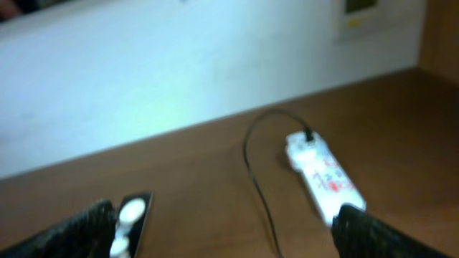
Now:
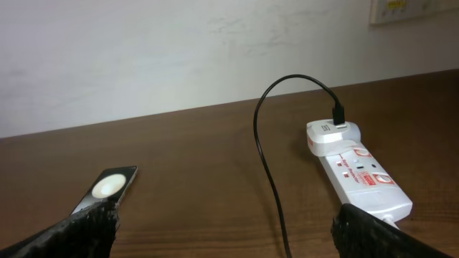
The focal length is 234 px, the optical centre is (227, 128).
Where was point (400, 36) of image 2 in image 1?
[361, 46]
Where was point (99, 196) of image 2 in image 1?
[126, 222]
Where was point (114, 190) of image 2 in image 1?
[138, 215]
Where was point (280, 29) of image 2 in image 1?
[257, 52]
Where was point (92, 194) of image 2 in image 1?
[120, 221]
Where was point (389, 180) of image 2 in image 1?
[350, 185]
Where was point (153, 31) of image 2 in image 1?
[145, 65]
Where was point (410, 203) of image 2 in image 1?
[365, 203]
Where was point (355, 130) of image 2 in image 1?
[323, 145]
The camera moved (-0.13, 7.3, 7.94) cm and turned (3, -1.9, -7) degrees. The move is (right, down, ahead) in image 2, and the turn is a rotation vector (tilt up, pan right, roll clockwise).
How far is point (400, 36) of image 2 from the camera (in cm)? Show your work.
In image 1: (361, 46)
Lens distortion: small
With the camera's turn undone = (361, 46) rotated by (-3, 1.9, 7) degrees = (378, 75)
Disparity in y = 75 - 36 = 39 px
Pixels from centre = 75 - 128 = -53 px
Depth = (focal length * move down - pixels from centre * move ahead) / disparity = (234 * 7.3 - (-53) * 7.94) / 39 = (1708.2 - (-420.82)) / 39 = 2129.02 / 39 = 54.6 cm
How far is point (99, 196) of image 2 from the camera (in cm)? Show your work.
In image 1: (126, 222)
Lens distortion: small
With the camera's turn undone = (126, 222) rotated by (-3, 1.9, 7) degrees = (122, 222)
Disparity in y = 222 - 196 = 26 px
Pixels from centre = 222 - 128 = 94 px
Depth = (focal length * move down - pixels from centre * move ahead) / disparity = (234 * 7.3 - 94 * 7.94) / 26 = (1708.2 - 746.36) / 26 = 961.84 / 26 = 37.0 cm
